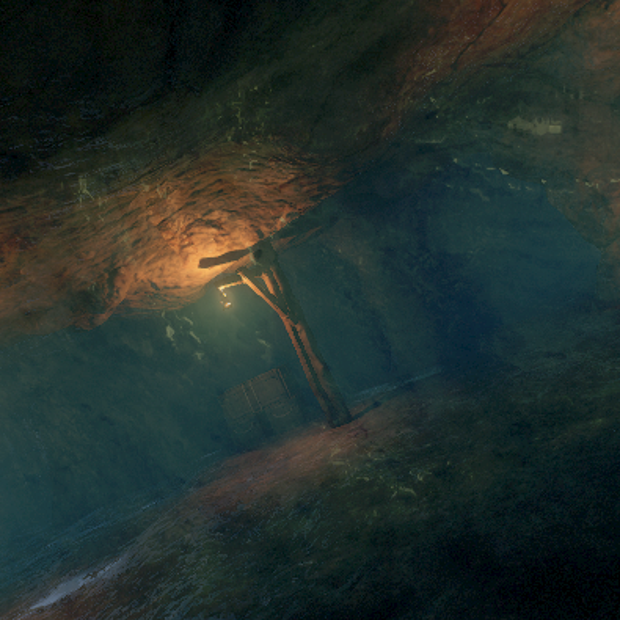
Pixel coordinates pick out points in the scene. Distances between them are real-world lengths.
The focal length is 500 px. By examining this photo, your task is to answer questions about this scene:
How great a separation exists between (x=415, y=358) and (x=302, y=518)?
868cm

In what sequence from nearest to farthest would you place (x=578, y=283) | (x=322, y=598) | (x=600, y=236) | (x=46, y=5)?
1. (x=46, y=5)
2. (x=322, y=598)
3. (x=600, y=236)
4. (x=578, y=283)

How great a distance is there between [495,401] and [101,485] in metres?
13.2

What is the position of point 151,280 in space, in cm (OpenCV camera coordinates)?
(-378, -73, 1154)

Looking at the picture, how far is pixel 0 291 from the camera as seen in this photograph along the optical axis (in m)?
8.57

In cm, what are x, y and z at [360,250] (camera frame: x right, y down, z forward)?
(143, -183, 1511)

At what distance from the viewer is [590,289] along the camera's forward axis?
15.3m

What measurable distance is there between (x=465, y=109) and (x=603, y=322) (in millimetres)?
5009

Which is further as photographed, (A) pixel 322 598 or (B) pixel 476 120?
(B) pixel 476 120

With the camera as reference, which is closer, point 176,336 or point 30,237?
point 30,237

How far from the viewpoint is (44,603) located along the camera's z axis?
314 inches

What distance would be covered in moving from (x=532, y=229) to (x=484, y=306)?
5840 millimetres

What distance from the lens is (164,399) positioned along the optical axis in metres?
19.0

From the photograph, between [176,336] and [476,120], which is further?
[176,336]

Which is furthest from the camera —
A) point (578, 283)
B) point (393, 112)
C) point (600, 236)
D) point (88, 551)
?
point (578, 283)

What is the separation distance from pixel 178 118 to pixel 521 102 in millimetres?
8274

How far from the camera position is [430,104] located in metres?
9.51

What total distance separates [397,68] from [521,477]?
510cm

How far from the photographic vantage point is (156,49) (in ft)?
11.7

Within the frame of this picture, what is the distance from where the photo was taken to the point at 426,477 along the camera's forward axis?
248 inches

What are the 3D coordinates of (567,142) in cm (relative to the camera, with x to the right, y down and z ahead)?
(522, -349, 1065)

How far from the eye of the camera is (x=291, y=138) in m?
7.19

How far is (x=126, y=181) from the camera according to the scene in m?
6.41
